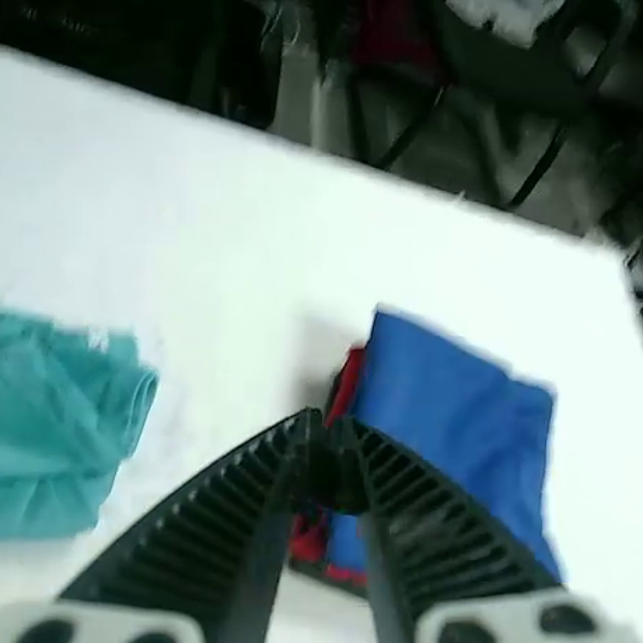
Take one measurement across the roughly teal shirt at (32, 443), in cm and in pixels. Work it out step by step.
Real size: about 12.2 cm
Endpoints: (32, 317), (32, 538)
Apparent size = 538 - 317 = 221 px
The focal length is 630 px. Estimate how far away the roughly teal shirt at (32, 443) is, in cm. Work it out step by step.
Depth = focal length * real size / apparent size = 630 * 12.2 / 221 = 34.8 cm
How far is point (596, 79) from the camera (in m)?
1.63
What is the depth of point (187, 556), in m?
0.09
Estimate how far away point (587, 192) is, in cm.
211.4
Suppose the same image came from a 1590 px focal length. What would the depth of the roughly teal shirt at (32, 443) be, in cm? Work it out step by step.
Depth = focal length * real size / apparent size = 1590 * 12.2 / 221 = 87.8 cm
